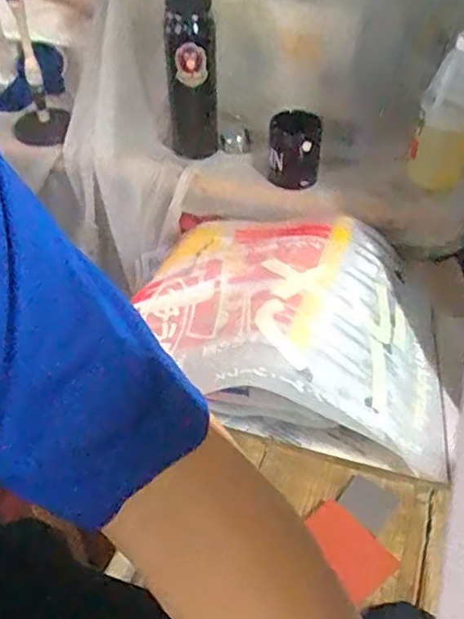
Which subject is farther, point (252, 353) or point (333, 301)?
point (333, 301)

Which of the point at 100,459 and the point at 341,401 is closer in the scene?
the point at 100,459

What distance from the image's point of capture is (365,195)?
3.501 feet

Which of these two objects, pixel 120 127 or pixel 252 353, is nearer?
pixel 252 353

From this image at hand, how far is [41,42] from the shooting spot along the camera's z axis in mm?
1267

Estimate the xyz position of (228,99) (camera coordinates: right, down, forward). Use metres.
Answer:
(-0.005, -0.374, 1.139)

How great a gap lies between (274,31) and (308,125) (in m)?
0.185

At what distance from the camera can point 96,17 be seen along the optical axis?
3.689 ft

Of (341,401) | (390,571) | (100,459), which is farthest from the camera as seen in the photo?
(341,401)

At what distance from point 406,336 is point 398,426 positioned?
18.5 cm

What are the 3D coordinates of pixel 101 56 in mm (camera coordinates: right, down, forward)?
(-222, -430, 1101)

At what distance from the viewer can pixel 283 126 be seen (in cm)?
106.1

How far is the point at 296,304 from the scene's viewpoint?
0.797 m

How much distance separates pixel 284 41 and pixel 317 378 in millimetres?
639

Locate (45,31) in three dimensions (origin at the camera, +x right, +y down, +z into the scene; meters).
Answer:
(-0.361, -0.538, 1.257)

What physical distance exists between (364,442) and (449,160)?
0.522 m

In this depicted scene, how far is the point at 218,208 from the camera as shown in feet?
3.664

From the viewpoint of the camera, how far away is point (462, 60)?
3.020 ft

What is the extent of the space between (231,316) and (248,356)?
0.099 meters

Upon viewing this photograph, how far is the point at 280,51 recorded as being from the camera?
1.084m

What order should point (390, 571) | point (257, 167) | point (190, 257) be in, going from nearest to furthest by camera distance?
point (390, 571)
point (190, 257)
point (257, 167)

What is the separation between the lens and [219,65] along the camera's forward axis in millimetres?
1140

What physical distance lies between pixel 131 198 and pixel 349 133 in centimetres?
40.1
